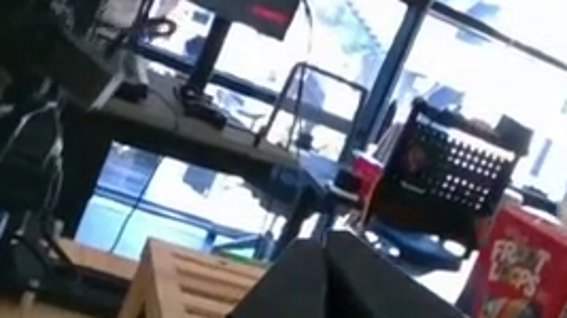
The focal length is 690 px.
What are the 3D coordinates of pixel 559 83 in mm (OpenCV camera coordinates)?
(1692, -465, 4262)

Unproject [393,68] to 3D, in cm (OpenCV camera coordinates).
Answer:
(63.2, -52.0, 397.1)

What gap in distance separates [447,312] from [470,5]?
13.723 feet

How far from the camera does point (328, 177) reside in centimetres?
276.0

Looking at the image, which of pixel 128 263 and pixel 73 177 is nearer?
pixel 128 263

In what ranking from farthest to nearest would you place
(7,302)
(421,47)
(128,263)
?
(421,47) → (128,263) → (7,302)

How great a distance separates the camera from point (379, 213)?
2.555 meters

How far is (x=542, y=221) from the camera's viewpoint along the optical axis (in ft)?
1.307

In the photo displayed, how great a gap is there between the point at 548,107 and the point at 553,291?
4213 millimetres

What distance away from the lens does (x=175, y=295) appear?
417mm

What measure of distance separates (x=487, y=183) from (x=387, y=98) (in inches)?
56.65

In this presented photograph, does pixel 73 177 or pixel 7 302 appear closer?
pixel 7 302

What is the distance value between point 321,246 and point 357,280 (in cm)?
1.2

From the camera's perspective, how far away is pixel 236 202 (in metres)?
3.771

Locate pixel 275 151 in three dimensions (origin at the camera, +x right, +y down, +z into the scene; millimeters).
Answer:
(-16, -14, 1269)

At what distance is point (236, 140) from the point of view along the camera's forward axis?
1.225m

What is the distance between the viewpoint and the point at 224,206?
3.761 metres

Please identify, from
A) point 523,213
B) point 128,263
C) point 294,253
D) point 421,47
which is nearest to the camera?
point 294,253

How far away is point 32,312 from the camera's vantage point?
0.669 m

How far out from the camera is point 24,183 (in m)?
0.651

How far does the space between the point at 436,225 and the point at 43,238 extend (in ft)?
6.811

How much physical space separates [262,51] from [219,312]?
134.91 inches

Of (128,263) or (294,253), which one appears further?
(128,263)
